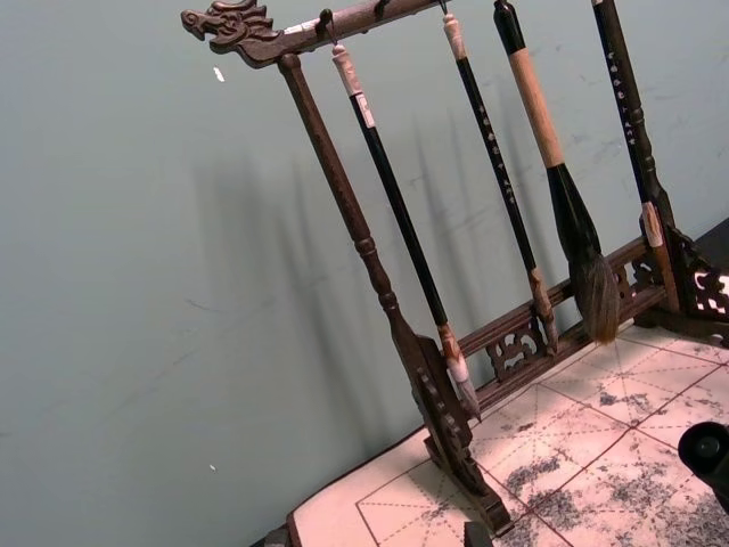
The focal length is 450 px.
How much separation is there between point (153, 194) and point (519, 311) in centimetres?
26.6

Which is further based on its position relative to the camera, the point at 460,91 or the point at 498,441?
the point at 460,91

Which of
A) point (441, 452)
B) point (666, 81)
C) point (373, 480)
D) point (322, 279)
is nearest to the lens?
point (441, 452)

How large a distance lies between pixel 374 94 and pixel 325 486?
0.332 m

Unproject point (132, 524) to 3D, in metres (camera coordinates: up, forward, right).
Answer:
(-0.195, 0.336, -0.176)

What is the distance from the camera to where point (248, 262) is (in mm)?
344

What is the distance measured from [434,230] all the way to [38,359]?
31.1 centimetres

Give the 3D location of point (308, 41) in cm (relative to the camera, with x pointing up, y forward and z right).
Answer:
(12.2, 24.3, -3.2)

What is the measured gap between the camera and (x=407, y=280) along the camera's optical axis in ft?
1.294

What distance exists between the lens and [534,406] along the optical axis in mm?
334

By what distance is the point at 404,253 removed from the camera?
0.392m

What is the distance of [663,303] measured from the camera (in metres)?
0.349

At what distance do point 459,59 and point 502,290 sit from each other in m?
0.215

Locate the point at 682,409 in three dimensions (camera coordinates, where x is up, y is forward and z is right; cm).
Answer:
(-9.2, 28.7, 20.5)

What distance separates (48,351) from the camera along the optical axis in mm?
301

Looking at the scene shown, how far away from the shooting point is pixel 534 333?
0.990ft

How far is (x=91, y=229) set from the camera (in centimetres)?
30.1

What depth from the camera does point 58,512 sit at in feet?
1.037

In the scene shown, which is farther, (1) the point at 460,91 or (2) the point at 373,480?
(1) the point at 460,91

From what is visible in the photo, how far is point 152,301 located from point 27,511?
0.166m

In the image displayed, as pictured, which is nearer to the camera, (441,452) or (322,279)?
(441,452)

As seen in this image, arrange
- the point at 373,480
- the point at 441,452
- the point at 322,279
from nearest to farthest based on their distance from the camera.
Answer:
the point at 441,452 → the point at 373,480 → the point at 322,279

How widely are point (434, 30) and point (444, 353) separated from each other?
271mm
